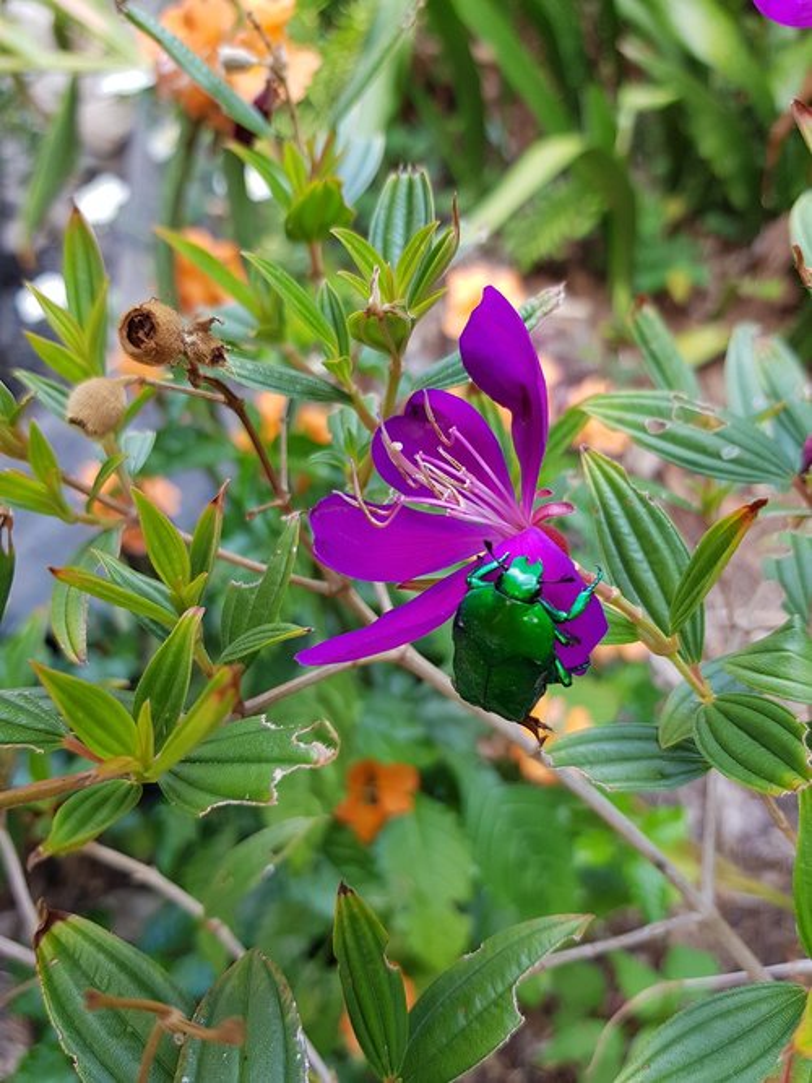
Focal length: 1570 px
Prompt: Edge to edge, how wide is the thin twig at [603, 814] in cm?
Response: around 0.3 centimetres

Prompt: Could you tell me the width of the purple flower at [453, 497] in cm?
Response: around 5.3 centimetres

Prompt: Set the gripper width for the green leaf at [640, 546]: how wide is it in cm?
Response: around 1.2 centimetres

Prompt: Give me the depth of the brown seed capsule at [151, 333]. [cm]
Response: around 22.5 centimetres

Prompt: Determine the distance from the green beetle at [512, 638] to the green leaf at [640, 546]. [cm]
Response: around 4.0 centimetres

